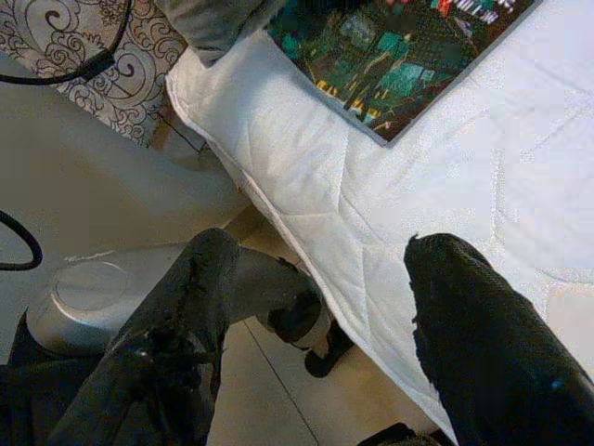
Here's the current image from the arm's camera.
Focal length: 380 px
Operator: What's the z-distance of the surface at 346,308 from the camera, in inches? Leave out the unit.
Robot: 11.5
Operator: Compare the depth of the surface at 392,273 and the surface at 106,288; which is closer to the camera?
Robot: surface at 392,273
Operator: Now determine: the surface at 260,136 or the surface at 509,34, which is farther from the camera?
Robot: surface at 260,136
Operator: Along the viewing direction, how far away is the surface at 547,152, in inches? Leave out the unit.
Robot: 8.5
